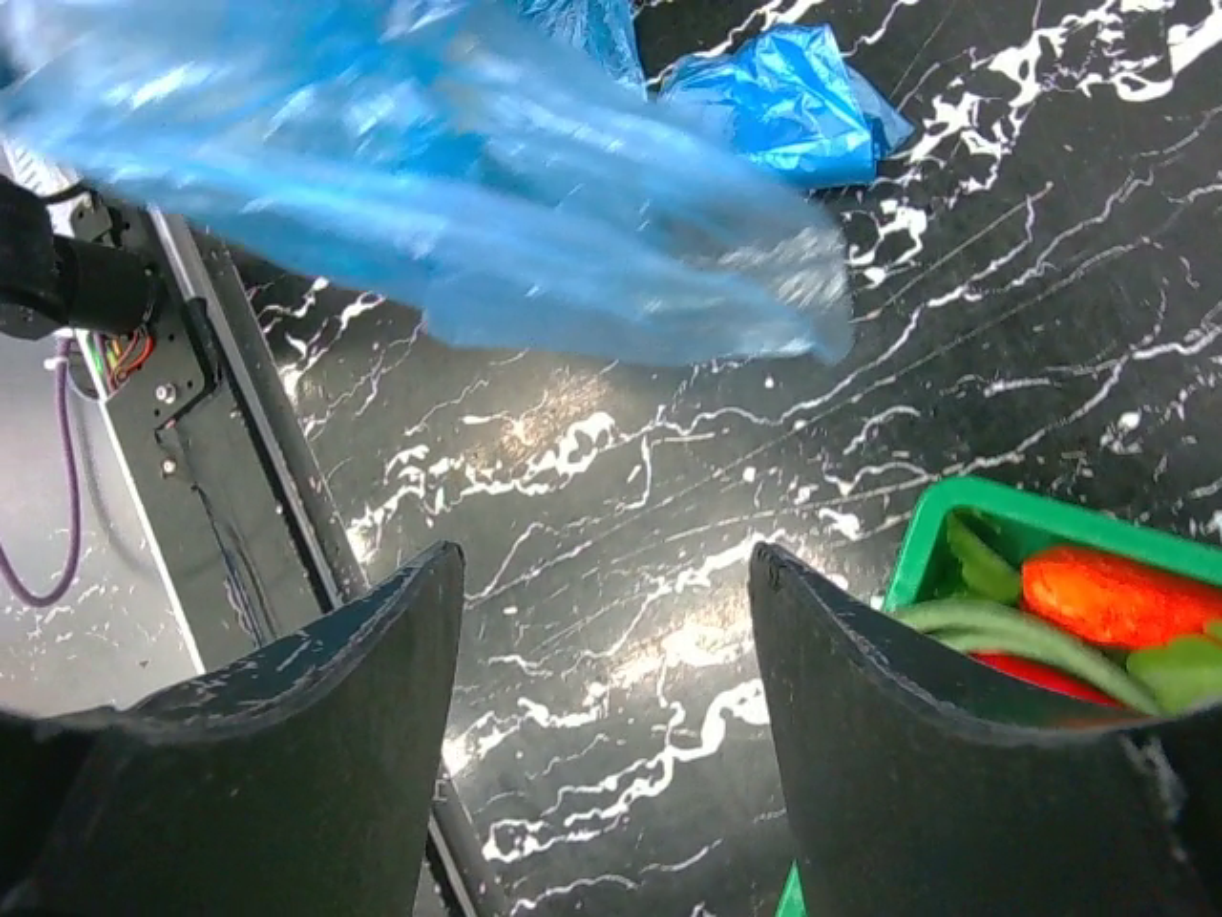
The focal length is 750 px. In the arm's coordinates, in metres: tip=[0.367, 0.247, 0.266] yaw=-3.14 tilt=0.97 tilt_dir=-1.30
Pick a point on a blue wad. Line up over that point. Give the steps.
Blue wad: at (795, 109)
Spot straight below the gripper: (794, 524)
Offset right in the image ≈ 0.011 m
Offset up in the image ≈ 0.195 m
Image right, in the arm's axes = (cos(yaw), sin(yaw)) = (cos(-3.14), sin(-3.14)) = (-1.000, -0.002)
Image up, in the arm's axes = (-sin(yaw), cos(yaw)) = (0.002, -1.000)
Move = offset right × image right + offset up × image up = 0.011 × (-1.000, -0.002) + 0.195 × (0.002, -1.000) = (-0.011, -0.195) m
New position = tip + move = (0.367, 0.247) + (-0.011, -0.195) = (0.356, 0.052) m
Length of the move = √((-0.011)² + (-0.195)²) = 0.195 m
Lined up to begin with (within 0.02 m)? 0.195 ≥ 0.02, so no
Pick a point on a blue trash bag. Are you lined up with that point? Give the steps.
Blue trash bag: at (358, 170)
Spot straight below the gripper: (794, 524)
Offset right in the image ≈ -0.075 m
Offset up in the image ≈ 0.098 m
Image right, in the arm's axes = (cos(yaw), sin(yaw)) = (cos(-3.14), sin(-3.14)) = (-1.000, -0.002)
Image up, in the arm's axes = (-sin(yaw), cos(yaw)) = (0.002, -1.000)
Move = offset right × image right + offset up × image up = -0.075 × (-1.000, -0.002) + 0.098 × (0.002, -1.000) = (0.075, -0.098) m
New position = tip + move = (0.367, 0.247) + (0.075, -0.098) = (0.442, 0.149) m
Length of the move = √(0.075² + (-0.098)²) = 0.123 m
Lined up (within 0.02 m)? 0.123 ≥ 0.02, so no
